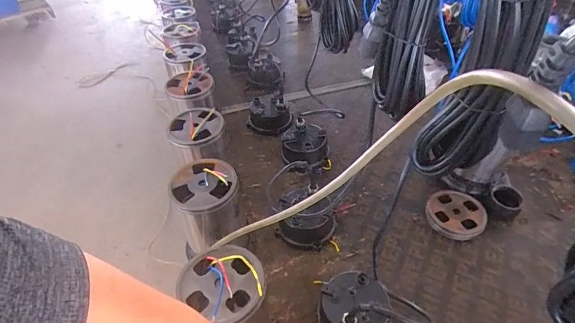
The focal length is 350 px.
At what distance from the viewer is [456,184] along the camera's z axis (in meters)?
0.79

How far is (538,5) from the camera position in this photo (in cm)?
29.7

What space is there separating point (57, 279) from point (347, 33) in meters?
0.68

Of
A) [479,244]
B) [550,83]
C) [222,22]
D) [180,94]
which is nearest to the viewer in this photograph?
[550,83]

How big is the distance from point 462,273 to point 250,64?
87.3 cm

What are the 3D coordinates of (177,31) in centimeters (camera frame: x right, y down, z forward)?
(-33.6, -39.7, 107.3)

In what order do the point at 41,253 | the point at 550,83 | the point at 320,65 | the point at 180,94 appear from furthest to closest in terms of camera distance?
1. the point at 320,65
2. the point at 180,94
3. the point at 41,253
4. the point at 550,83

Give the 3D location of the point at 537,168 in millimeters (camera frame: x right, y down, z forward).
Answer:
(601, 18, 848)

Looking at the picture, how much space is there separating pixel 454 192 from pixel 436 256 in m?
0.17

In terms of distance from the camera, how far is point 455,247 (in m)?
0.71

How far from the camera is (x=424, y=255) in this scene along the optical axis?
2.304ft

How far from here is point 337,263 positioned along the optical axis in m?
0.71

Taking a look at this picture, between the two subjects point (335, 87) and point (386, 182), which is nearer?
point (386, 182)

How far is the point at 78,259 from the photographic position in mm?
225

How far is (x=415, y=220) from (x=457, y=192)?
12.5 centimetres

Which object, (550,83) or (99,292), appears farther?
(99,292)

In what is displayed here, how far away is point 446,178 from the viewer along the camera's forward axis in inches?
31.30

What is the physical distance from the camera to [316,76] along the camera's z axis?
3.999ft

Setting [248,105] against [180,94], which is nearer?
[180,94]

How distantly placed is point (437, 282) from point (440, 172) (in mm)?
310

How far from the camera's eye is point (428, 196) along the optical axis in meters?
0.79

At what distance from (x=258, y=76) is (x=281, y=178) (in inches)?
17.99

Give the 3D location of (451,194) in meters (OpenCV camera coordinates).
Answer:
(0.365, 0.073, 0.785)
